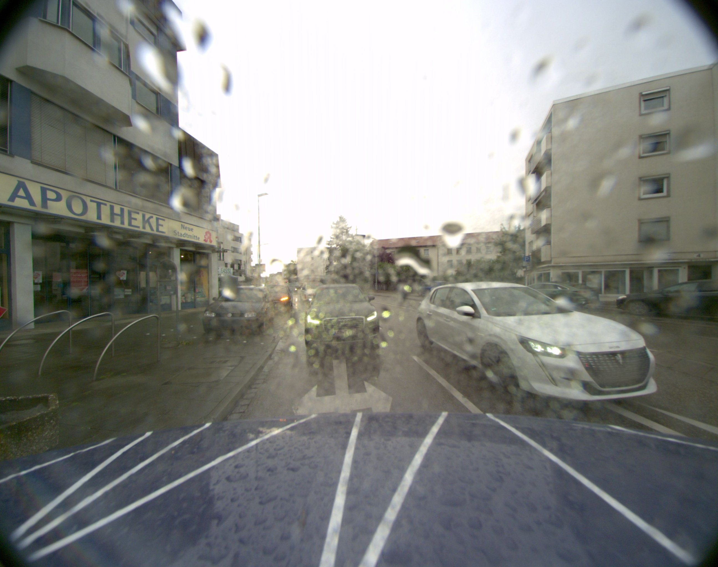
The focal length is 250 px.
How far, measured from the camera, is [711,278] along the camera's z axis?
1550 cm

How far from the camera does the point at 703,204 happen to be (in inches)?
608

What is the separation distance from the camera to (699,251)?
51.0 ft

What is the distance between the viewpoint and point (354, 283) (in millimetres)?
49170

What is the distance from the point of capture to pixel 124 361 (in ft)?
17.0

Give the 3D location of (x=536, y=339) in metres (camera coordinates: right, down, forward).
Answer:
(2.16, 0.65, 3.08)

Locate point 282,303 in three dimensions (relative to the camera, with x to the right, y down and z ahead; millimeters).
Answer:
(-4151, 936, 13443)

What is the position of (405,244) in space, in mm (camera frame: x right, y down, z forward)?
(10244, -9574, 57755)

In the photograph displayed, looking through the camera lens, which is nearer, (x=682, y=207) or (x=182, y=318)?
(x=182, y=318)

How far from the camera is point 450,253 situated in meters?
54.2

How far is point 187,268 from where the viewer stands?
1288cm

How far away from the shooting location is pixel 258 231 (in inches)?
744

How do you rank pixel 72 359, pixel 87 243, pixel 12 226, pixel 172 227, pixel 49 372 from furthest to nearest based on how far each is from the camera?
pixel 172 227, pixel 87 243, pixel 12 226, pixel 72 359, pixel 49 372

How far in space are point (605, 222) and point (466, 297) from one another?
20244 millimetres

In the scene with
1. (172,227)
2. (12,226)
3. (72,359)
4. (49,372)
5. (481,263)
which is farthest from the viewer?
(481,263)

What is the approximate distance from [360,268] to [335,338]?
137ft

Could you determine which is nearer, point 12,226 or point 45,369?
point 45,369

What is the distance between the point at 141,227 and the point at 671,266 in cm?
2929

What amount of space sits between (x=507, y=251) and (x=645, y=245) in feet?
52.6

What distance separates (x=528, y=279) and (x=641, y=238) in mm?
10136

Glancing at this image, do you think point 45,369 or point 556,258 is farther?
point 556,258

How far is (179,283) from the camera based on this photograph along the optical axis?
482 inches

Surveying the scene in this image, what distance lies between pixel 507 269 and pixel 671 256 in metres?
16.8
